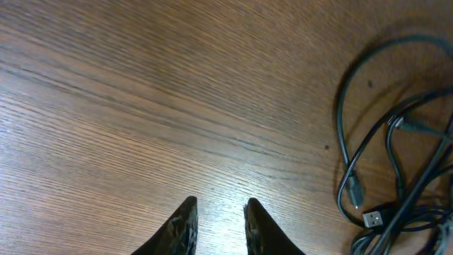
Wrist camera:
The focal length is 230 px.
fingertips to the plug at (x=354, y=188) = 0.143 metres
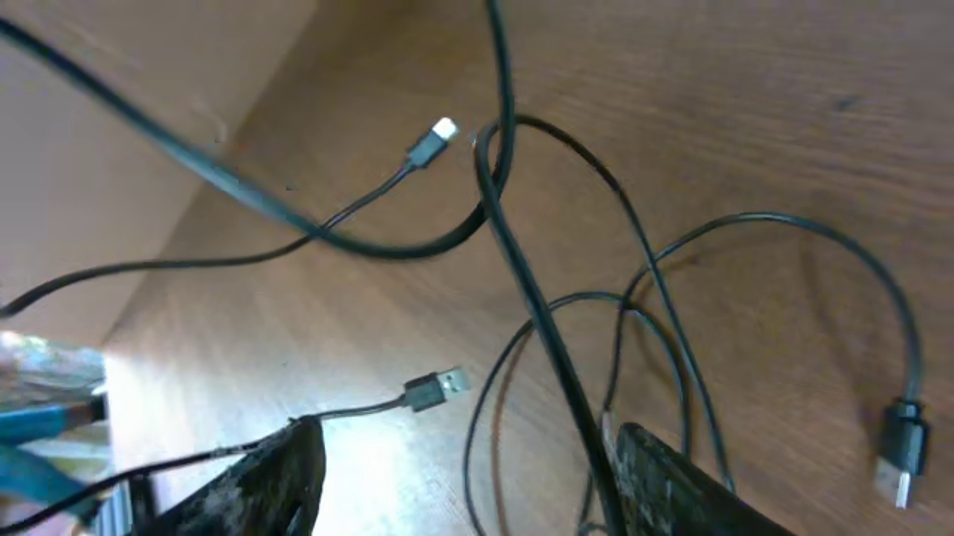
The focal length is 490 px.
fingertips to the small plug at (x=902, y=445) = 0.172 metres
